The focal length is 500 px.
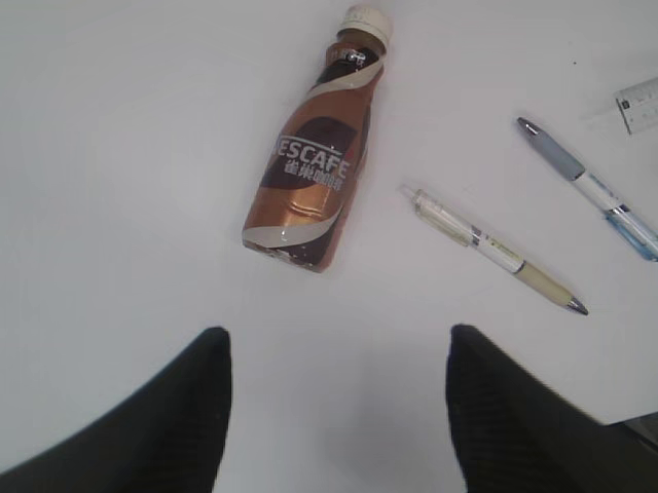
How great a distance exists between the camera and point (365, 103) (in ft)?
1.025

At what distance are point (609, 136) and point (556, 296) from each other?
11.9 cm

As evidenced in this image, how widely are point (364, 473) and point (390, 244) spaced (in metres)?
0.155

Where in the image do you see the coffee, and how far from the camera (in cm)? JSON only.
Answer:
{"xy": [314, 180], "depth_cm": 29.1}

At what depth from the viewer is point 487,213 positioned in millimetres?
352

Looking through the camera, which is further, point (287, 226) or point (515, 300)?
point (515, 300)

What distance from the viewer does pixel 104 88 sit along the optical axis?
1.152 ft

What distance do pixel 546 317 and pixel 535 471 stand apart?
0.302 metres

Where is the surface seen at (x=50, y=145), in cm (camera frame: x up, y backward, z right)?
(5.7, -34.9, -19.0)

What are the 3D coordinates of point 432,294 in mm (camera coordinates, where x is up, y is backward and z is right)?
(-45, -349, 71)

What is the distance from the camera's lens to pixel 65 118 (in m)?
0.350

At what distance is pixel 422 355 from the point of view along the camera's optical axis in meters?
0.347

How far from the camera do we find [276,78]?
354 mm

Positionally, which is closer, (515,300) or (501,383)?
(501,383)

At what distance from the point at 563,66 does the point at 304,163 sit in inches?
8.08

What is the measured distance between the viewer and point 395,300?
0.348 meters

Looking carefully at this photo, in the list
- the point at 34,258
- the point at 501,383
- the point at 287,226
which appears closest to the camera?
the point at 501,383

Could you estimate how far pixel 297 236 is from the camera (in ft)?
0.946
